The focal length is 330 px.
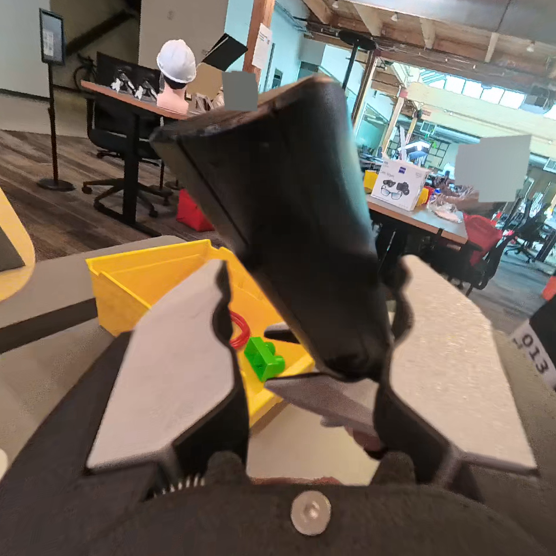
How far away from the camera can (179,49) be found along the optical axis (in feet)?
6.887

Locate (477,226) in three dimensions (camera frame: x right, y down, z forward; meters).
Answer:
(1.361, -0.346, 2.084)

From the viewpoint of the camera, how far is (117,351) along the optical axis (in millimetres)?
87

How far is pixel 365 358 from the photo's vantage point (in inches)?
5.69

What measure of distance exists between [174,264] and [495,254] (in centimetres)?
246.1

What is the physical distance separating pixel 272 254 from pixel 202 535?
6.0 cm

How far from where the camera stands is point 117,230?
2.491 m

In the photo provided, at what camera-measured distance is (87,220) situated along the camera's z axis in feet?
8.319

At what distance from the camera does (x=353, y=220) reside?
0.283ft

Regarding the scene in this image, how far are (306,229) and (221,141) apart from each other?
28 mm

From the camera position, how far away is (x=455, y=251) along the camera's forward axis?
6.820 ft

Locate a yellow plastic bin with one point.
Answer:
(159, 275)

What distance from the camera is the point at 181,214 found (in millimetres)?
2876

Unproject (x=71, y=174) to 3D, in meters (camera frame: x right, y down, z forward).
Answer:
(-1.915, -0.970, 3.353)

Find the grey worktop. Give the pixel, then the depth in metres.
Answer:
[8, 393], 0.378 metres

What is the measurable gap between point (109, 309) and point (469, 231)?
2.283m
